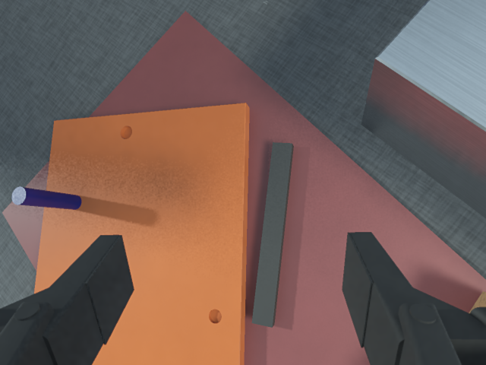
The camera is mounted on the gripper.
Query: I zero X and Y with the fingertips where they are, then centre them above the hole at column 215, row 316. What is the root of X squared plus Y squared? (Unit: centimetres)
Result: 6.6 centimeters
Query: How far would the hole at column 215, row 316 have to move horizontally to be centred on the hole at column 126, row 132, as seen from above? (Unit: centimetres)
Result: 15.3 centimeters
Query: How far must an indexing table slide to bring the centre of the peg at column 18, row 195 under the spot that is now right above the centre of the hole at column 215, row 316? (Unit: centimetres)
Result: 14.4 centimeters
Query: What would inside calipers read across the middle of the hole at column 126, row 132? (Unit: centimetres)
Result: 1.1 centimeters
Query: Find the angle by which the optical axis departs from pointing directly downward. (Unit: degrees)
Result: 19°
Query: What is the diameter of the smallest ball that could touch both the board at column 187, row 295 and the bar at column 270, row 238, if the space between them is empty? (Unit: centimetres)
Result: 0.7 centimeters
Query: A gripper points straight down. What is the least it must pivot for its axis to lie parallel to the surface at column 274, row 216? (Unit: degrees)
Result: 90°
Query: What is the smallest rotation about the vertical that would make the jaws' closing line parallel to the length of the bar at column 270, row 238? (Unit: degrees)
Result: 82°
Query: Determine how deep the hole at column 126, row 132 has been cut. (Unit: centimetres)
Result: 0.4 centimeters
